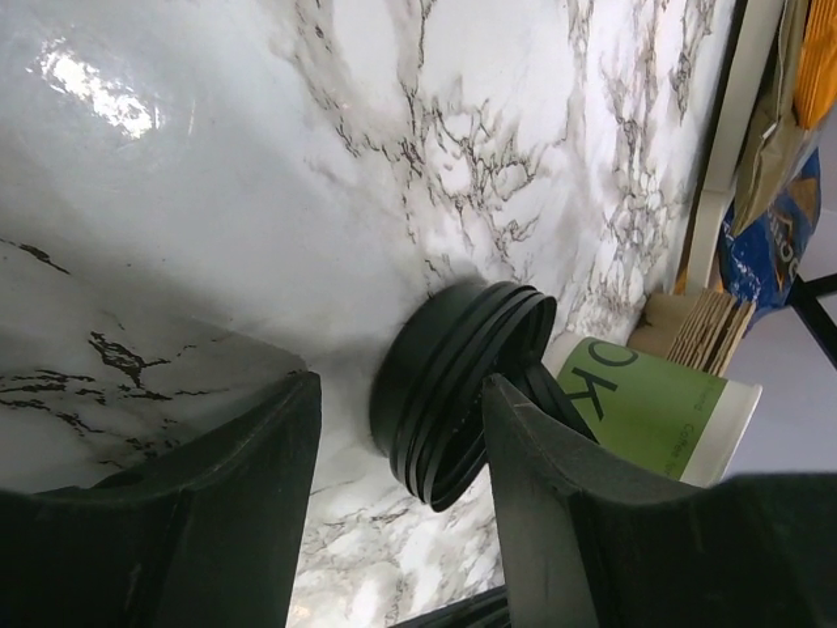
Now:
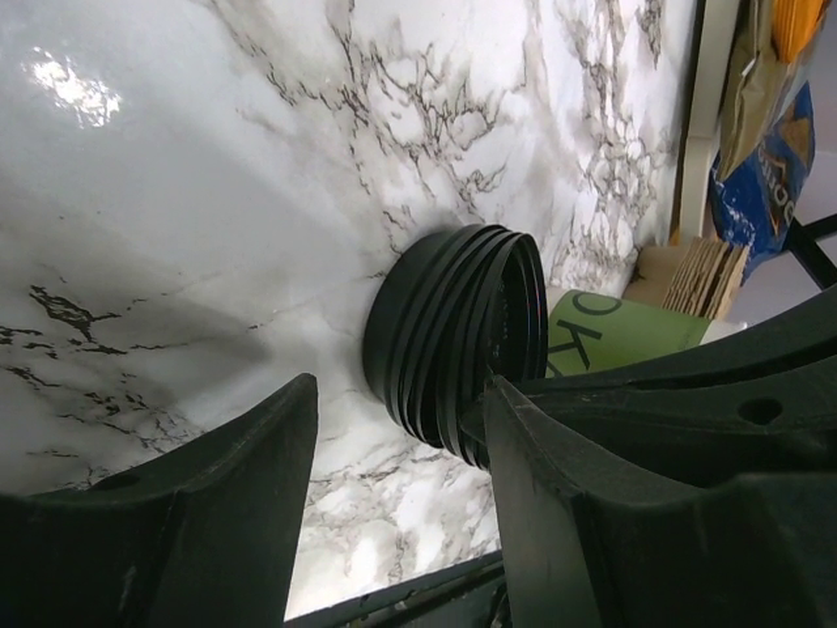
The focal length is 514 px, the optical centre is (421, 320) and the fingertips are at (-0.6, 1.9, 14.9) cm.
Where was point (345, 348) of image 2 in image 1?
[368, 395]
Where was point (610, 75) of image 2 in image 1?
[640, 130]
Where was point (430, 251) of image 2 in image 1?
[463, 304]
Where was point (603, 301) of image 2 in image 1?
[619, 352]
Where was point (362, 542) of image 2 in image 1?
[366, 584]
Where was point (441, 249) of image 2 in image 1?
[473, 303]
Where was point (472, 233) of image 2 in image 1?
[504, 294]
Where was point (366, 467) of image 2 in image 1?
[379, 510]
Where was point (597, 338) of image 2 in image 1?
[612, 389]
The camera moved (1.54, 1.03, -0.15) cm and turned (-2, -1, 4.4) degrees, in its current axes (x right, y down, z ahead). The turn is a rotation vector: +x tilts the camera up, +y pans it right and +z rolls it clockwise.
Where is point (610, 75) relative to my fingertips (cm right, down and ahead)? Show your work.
In image 1: (640, 130)
Lens distortion: small
Without the rotation = (640, 130) rotated by (2, 1, -4.4) degrees = (638, 91)
Parallax in x = 638 - 610 = 28 px
Pixels from centre = 638 - 421 = 217 px
Depth = (focal length * move right - pixels from centre * move ahead) / parallax = (514 * 1.54 - 217 * (-0.15)) / 28 = (791.56 - (-32.55)) / 28 = 824.11 / 28 = 29.4 cm
Right of the camera: about 10.9 cm
Down from the camera: about -14.2 cm
Offset = (right, down, depth) - fingertips = (10.9, -14.2, 29.4) - (-0.6, 1.9, 14.9) = (11.5, -16.1, 14.5) cm
Between the fingers? no
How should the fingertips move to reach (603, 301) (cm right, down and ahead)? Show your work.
In image 1: (619, 352)
Lens distortion: small
Without the rotation = (619, 352) rotated by (2, 1, -4.4) degrees = (630, 318)
Parallax in x = 630 - 603 = 27 px
Pixels from centre = 630 - 421 = 209 px
Depth = (focal length * move right - pixels from centre * move ahead) / parallax = (514 * 1.54 - 209 * (-0.15)) / 27 = (791.56 - (-31.35)) / 27 = 822.91 / 27 = 30.5 cm
Right of the camera = (x - centre x) * depth / focal length = (603 - 421) * 30.5 / 514 = 10.8 cm
Down from the camera = (y - centre y) * depth / focal length = (301 - 320) * 30.5 / 514 = -1.1 cm
Offset = (right, down, depth) - fingertips = (10.8, -1.1, 30.5) - (-0.6, 1.9, 14.9) = (11.4, -3.0, 15.6) cm
Between the fingers? no
